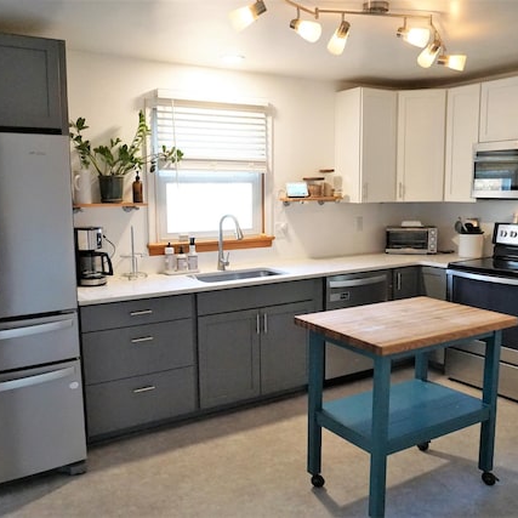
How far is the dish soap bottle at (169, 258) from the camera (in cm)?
358.0
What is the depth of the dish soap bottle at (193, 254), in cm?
362.9
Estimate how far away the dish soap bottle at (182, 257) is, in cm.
359.2
